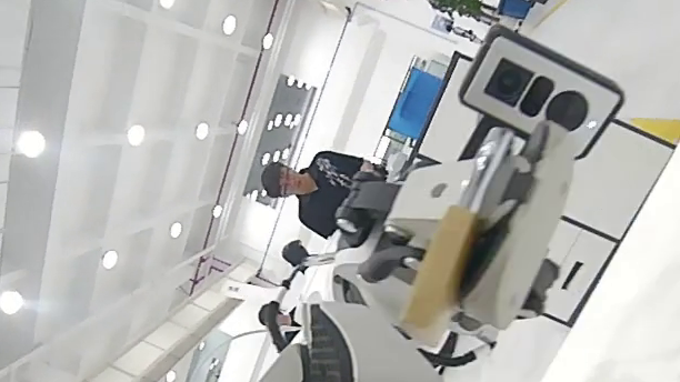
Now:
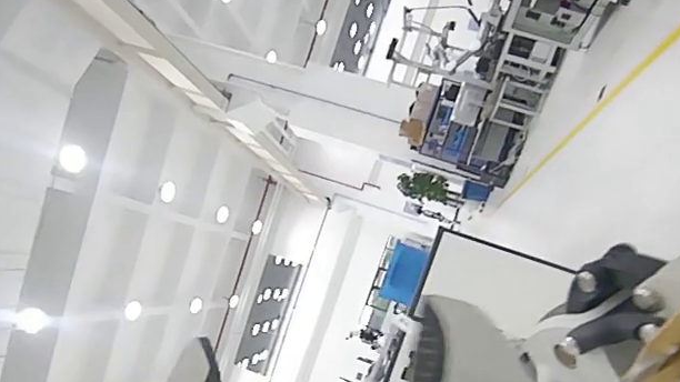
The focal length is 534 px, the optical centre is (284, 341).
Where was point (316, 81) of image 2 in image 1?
out of view
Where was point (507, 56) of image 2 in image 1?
out of view
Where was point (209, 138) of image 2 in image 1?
out of view
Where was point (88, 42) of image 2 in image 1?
out of view
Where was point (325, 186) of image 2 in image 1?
out of view
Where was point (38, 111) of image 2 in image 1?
out of view
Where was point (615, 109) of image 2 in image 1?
out of view
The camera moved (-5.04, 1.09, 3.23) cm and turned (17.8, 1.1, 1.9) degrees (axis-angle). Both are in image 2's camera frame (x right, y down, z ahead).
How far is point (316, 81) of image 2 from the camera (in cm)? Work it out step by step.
Same point in image 1: out of view, so can't triangulate
Depth: about 491.6 cm
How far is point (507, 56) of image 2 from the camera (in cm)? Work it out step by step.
Same point in image 1: out of view, so can't triangulate
Depth: about 471.1 cm
